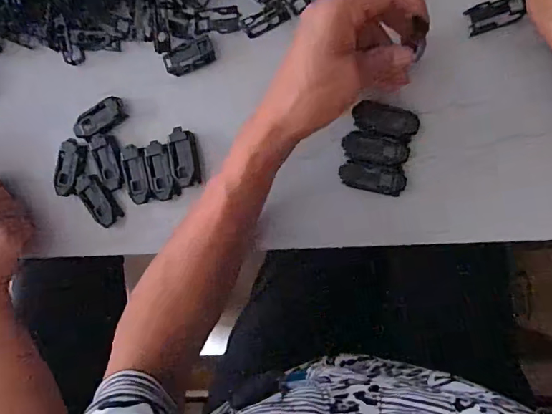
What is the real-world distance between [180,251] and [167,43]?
17.8 cm

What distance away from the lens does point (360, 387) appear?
285mm

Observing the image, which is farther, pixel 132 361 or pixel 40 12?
pixel 40 12

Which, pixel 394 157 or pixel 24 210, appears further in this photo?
pixel 24 210

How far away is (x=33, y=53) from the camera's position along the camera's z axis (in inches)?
16.14

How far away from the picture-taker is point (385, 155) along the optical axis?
0.355m

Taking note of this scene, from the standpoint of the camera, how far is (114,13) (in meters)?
0.387

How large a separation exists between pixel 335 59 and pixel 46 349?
1.127ft

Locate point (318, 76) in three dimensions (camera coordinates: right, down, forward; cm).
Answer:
(2.6, -8.3, 29.3)

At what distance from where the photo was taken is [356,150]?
36.2cm

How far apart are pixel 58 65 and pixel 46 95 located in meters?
0.032

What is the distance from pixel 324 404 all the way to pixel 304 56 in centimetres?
21.0

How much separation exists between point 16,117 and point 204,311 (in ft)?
0.902

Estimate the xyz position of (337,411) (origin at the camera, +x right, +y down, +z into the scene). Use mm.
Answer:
(34, 115, 259)

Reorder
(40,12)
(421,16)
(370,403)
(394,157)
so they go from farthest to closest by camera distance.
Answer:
(40,12)
(394,157)
(421,16)
(370,403)

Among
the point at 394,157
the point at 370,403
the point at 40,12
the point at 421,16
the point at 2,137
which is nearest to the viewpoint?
the point at 370,403

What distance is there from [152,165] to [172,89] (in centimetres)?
6.7

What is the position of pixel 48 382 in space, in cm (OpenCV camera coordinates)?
(-20.3, 15.6, 40.2)

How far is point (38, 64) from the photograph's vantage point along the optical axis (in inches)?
16.17

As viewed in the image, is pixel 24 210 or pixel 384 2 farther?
pixel 24 210

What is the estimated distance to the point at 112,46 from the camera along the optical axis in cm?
39.8

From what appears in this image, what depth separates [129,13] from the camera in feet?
1.271

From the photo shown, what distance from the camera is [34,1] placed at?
0.387 m
